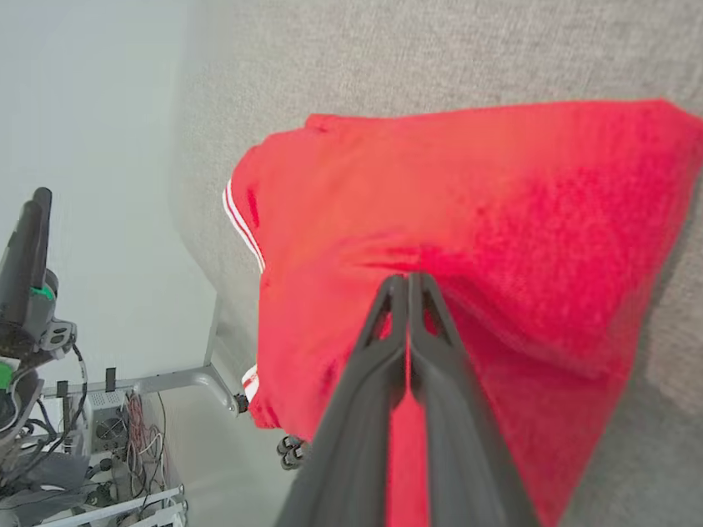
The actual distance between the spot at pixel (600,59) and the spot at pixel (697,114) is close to 3 centimetres.
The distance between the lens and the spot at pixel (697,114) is 10 centimetres.
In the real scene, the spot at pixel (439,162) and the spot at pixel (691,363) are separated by 9 centimetres, point to point.
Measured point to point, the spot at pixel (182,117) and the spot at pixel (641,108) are 43 centimetres apart.
